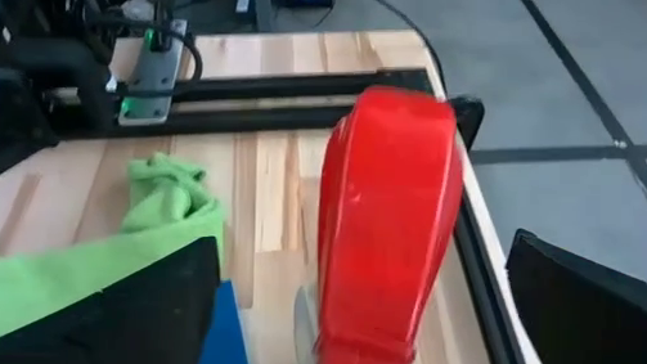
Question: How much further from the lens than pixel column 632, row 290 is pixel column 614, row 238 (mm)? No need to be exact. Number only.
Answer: 1299

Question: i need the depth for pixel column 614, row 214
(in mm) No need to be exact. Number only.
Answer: 1436

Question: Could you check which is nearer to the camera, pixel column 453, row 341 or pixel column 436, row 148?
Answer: pixel column 436, row 148

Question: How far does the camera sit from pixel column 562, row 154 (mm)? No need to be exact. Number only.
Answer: 1614

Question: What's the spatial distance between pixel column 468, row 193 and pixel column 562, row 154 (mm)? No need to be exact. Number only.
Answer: 1445

